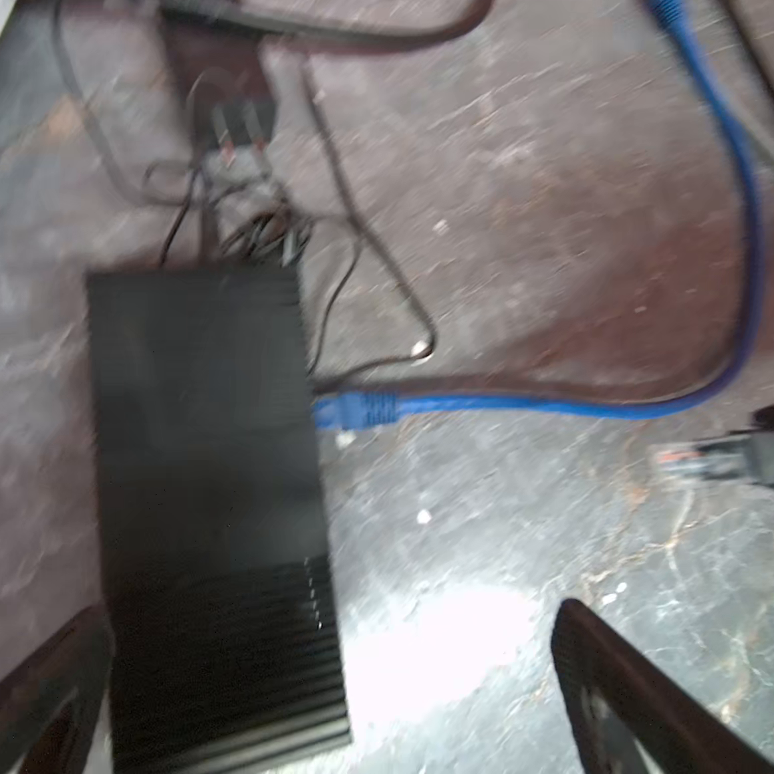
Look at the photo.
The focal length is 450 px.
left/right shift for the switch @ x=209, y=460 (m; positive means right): -0.036
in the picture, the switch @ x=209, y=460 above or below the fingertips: above
